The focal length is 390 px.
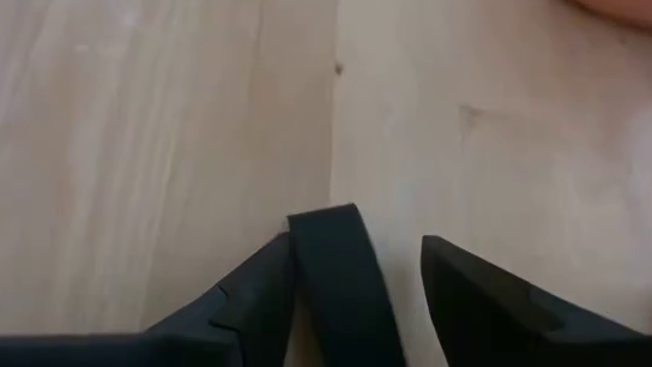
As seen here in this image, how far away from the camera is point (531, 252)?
0.120m

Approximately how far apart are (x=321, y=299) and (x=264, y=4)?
0.305ft

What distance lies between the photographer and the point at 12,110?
0.316 feet

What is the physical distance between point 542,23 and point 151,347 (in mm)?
172

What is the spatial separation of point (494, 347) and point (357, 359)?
0.089ft

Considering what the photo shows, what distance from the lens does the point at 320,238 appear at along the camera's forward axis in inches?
3.57

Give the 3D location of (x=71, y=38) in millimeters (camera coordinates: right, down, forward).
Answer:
(-70, -40, 106)

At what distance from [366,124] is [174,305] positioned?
0.073 meters

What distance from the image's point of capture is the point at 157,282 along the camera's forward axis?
0.304ft

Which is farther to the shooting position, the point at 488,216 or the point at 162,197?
the point at 488,216

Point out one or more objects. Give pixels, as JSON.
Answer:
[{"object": "black rubber band", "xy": [339, 282]}]

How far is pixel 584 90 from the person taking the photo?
0.146 meters

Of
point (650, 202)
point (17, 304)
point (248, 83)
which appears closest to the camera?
point (17, 304)

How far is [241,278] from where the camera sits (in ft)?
0.249

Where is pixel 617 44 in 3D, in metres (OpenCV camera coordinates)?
(0.119, -0.056, 0.159)

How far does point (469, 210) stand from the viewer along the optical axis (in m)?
0.119

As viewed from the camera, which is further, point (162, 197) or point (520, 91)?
point (520, 91)

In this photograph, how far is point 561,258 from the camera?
0.122m
